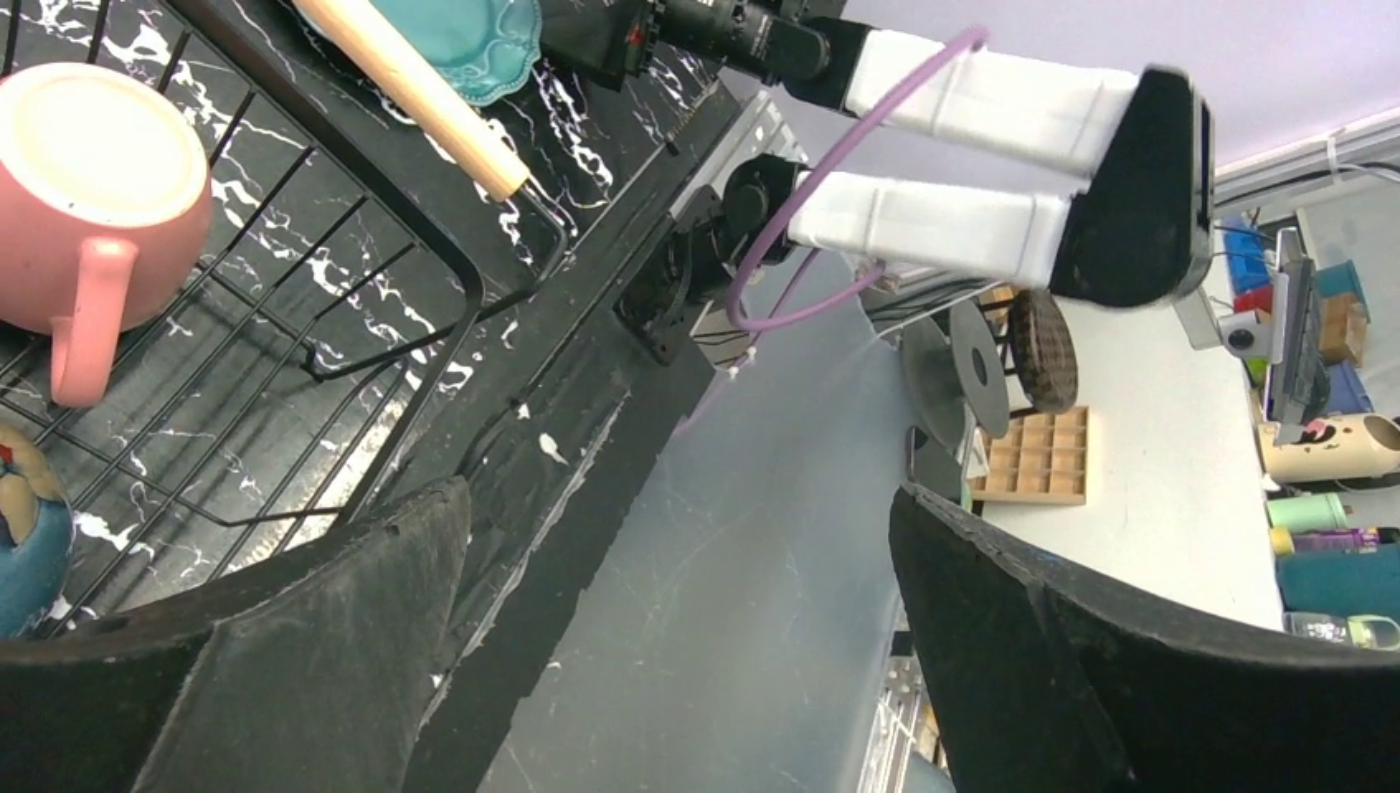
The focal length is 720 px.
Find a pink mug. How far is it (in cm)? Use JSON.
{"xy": [91, 182], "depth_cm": 23.4}
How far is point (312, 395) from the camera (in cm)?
39.5
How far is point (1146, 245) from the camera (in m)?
0.371
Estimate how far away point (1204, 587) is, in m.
2.193
